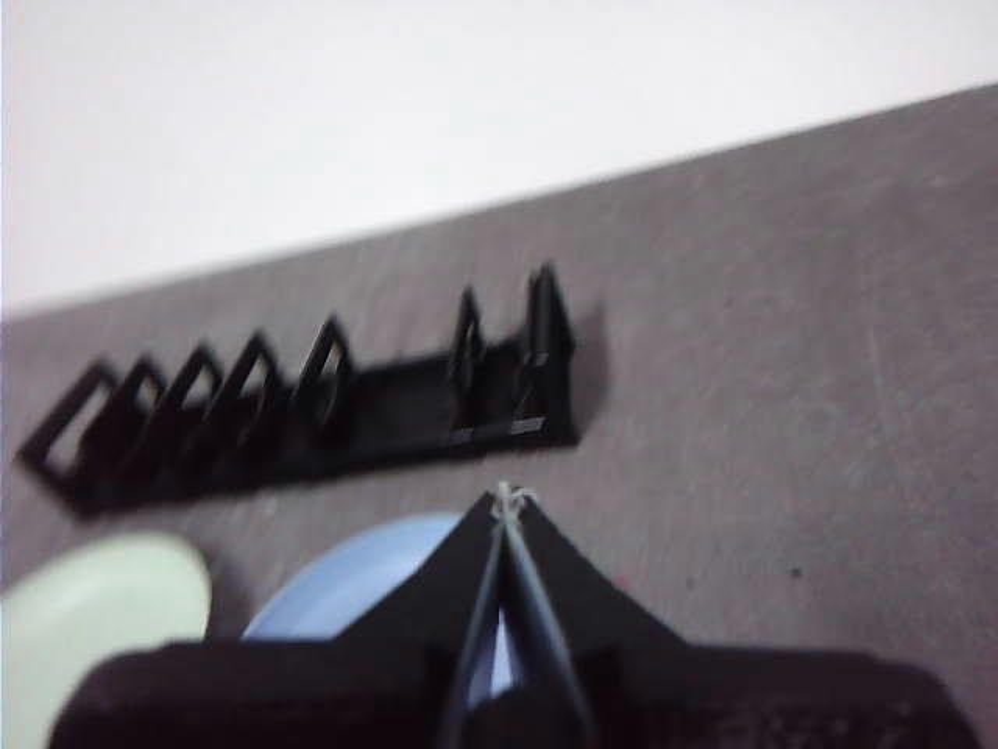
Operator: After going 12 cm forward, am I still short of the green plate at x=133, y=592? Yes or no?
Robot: yes
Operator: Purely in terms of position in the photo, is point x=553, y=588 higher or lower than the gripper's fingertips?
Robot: lower
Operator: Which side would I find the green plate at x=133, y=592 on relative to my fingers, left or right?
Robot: left
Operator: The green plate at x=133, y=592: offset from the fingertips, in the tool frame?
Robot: left by 25.4 cm, down by 23.8 cm, forward by 27.6 cm
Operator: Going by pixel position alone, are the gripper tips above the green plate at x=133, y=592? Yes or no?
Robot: yes
